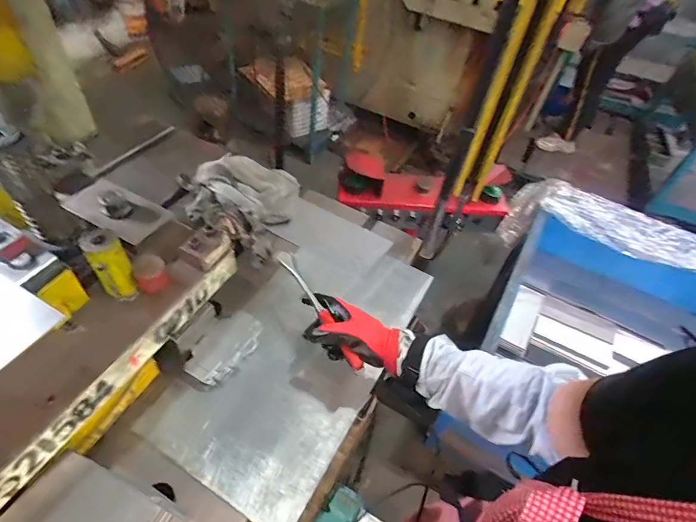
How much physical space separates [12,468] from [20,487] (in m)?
0.031

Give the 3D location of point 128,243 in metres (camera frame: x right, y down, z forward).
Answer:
(-0.317, -0.025, 0.588)

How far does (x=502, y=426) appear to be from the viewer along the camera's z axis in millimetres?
463

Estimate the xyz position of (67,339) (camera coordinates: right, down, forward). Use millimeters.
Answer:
(-352, 99, 510)

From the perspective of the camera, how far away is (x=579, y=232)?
1.569 m

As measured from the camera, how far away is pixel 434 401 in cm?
50.6

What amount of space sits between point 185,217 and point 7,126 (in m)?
0.407

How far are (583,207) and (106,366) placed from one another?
5.403 ft

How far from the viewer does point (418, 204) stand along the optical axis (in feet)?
4.503

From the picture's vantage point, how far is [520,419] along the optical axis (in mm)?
440

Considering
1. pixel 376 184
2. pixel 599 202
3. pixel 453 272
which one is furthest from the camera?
pixel 453 272

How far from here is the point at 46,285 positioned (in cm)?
48.6

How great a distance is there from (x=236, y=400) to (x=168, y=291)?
0.621ft

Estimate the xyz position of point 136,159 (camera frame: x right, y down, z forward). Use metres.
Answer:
(-0.505, -0.243, 0.975)

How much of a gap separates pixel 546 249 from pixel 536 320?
0.998 feet

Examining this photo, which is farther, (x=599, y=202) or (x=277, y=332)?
(x=599, y=202)

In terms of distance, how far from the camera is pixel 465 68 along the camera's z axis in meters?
2.220

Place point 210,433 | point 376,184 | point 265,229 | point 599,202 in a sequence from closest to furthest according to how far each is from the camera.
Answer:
point 210,433 → point 265,229 → point 376,184 → point 599,202

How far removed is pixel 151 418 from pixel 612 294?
168.0 centimetres

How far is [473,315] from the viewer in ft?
6.312

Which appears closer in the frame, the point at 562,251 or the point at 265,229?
the point at 265,229

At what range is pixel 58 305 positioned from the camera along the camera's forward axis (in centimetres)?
50.3

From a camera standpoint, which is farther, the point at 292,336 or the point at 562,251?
the point at 562,251
